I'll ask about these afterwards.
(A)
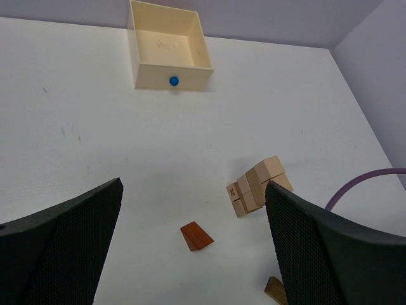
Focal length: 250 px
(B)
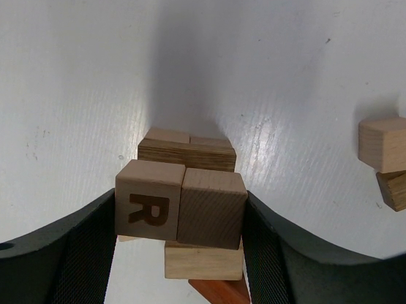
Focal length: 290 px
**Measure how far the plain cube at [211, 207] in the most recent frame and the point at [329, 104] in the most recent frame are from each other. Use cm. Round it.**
Looks like 13 centimetres.

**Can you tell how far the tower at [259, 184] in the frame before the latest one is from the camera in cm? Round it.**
Depth: 39 centimetres.

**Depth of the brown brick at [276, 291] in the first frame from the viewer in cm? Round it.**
Approximately 42 centimetres.

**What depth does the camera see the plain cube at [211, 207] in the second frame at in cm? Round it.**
13 centimetres, roughly.

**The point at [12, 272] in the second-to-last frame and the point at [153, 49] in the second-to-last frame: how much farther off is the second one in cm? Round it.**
Something like 49 centimetres.

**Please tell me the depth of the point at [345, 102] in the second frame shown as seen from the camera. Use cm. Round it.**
About 21 centimetres.

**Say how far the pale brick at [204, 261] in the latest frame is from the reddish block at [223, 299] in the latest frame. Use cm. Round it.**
About 4 centimetres.

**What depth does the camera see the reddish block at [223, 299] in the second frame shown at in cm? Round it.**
Depth: 23 centimetres.

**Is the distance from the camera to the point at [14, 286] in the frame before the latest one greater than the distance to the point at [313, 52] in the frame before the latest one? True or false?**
False.

